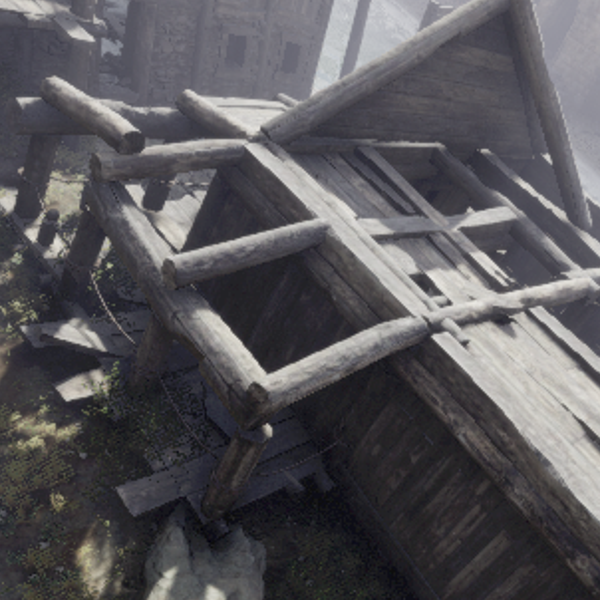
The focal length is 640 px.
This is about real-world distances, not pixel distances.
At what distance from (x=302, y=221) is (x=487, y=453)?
449 centimetres

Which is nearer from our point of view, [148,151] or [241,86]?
[148,151]

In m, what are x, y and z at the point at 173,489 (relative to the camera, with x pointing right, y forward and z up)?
(-1.73, 8.93, -2.70)

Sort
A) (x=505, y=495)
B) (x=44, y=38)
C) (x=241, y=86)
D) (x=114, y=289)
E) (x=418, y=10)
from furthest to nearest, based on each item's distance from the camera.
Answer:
1. (x=418, y=10)
2. (x=241, y=86)
3. (x=44, y=38)
4. (x=114, y=289)
5. (x=505, y=495)

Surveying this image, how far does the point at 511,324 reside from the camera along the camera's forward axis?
9.41 metres

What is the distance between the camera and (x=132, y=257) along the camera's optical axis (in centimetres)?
927

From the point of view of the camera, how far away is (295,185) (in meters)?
10.3

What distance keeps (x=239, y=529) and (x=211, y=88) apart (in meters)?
15.1

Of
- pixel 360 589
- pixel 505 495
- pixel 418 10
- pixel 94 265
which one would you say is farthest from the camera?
pixel 418 10

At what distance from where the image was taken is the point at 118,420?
9717 millimetres

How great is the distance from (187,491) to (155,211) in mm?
6984

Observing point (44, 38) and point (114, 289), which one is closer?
point (114, 289)

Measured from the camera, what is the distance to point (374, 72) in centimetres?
1146

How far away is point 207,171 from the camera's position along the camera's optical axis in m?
19.7

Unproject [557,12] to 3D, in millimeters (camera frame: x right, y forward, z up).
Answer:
(15192, 38262, 16428)

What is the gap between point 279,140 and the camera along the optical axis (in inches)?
439

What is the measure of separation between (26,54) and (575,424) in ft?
47.4

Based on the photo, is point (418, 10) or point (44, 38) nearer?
point (44, 38)

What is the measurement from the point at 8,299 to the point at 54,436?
112 inches

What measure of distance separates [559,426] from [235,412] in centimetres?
416

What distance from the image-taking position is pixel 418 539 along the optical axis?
8.70m

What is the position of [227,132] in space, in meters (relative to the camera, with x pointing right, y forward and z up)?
(-1.13, 11.75, 2.75)

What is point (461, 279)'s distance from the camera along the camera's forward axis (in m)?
10.2
